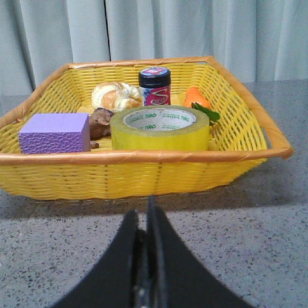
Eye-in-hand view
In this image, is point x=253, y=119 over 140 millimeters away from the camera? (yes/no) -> yes
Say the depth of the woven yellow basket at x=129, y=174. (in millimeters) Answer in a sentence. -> Relative to the camera, the woven yellow basket at x=129, y=174 sits at a depth of 275 millimeters.
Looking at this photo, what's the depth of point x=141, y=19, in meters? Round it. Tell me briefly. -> The distance between the lens and point x=141, y=19 is 0.69 meters.
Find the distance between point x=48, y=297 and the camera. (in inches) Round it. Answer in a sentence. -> The estimated depth of point x=48, y=297 from the camera is 8 inches.
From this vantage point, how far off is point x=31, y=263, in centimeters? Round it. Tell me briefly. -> The range from the camera to point x=31, y=263 is 24 centimeters.
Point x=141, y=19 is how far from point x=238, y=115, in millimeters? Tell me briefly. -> Point x=238, y=115 and point x=141, y=19 are 423 millimeters apart.
